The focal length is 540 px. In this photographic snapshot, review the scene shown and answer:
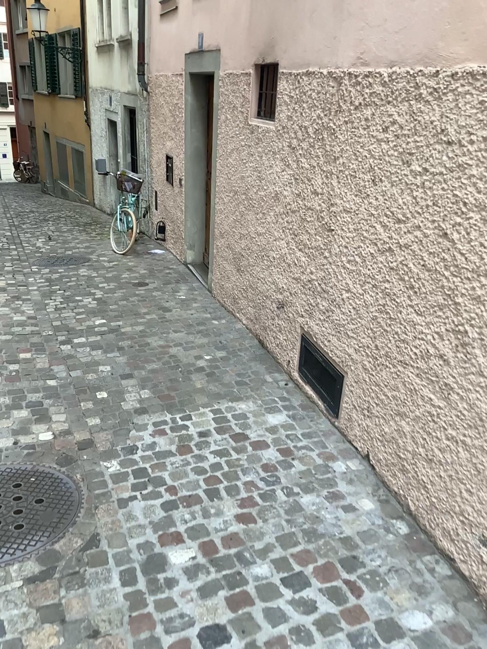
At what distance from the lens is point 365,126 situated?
2.56 m

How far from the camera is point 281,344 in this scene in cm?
378

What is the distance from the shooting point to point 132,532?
2215 millimetres

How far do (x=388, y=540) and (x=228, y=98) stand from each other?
353 centimetres

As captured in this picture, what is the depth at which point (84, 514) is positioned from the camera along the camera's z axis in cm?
232

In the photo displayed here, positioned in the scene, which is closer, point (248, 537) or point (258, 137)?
point (248, 537)

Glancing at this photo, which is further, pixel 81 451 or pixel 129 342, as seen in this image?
pixel 129 342

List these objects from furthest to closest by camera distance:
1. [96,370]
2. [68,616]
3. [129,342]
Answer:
[129,342] > [96,370] > [68,616]

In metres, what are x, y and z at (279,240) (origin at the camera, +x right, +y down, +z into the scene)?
(0.25, -0.53, 3.73)

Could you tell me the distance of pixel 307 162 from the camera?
10.5ft

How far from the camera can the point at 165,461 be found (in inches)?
107

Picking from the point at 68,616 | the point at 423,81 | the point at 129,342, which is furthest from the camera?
the point at 129,342

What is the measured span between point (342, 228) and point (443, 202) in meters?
0.85

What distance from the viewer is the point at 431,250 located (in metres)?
2.13

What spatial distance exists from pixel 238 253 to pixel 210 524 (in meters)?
2.72

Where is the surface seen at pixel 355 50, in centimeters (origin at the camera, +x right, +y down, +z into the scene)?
(55, -129, 261)

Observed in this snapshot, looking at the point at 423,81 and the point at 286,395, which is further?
the point at 286,395

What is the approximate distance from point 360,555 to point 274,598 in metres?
0.42

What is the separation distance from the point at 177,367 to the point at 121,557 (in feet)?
5.98

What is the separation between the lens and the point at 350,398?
2.90 m

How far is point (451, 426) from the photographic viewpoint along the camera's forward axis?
6.78 ft

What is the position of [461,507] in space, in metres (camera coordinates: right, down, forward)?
(0.82, 0.71, 2.02)

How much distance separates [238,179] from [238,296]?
982 mm
